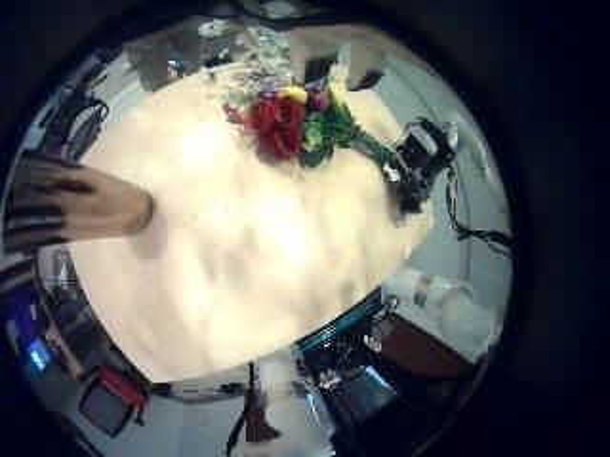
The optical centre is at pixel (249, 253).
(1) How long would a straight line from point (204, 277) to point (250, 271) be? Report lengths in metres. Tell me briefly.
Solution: I'd say 0.09 meters.
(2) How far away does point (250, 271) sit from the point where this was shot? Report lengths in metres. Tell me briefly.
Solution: It's roughly 0.28 meters from the lens.
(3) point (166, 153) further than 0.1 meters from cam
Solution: Yes
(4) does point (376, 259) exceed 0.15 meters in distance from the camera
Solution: Yes
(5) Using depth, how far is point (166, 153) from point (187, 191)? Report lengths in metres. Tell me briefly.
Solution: My estimate is 0.11 meters.
